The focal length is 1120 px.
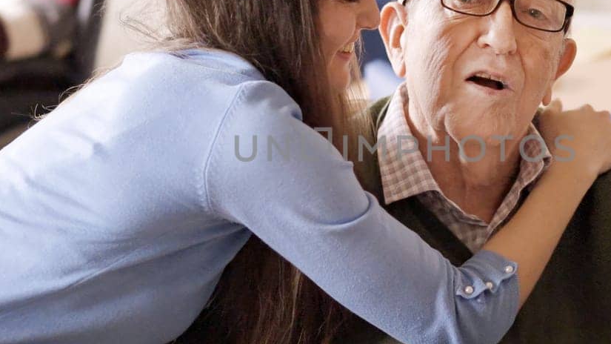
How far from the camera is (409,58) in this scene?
4.83ft

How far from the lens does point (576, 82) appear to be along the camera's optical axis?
2.43 metres

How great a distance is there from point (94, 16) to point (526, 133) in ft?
7.40

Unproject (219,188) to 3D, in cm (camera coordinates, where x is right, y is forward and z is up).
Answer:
(-8, 110, -2)

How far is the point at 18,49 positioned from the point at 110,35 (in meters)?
1.32

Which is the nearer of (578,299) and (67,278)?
(67,278)

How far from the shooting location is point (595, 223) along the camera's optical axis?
55.3 inches

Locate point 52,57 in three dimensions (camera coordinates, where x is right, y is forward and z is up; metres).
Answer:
(-0.77, 3.50, 0.35)

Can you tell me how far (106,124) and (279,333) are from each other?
13.2 inches

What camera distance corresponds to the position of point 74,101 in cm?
123

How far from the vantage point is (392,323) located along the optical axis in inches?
45.2

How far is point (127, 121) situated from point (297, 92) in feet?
0.69

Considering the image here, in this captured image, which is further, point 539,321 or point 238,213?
point 539,321

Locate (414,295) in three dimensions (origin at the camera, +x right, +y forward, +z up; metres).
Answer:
(0.11, 1.13, -0.12)

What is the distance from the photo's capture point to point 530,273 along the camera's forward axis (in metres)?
1.26

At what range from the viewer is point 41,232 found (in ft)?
3.88

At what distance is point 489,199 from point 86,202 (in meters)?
0.57

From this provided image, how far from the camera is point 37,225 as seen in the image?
3.89 ft

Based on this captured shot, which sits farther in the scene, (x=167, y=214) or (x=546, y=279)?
(x=546, y=279)

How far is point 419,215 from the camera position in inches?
55.7

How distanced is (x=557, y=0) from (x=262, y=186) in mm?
534
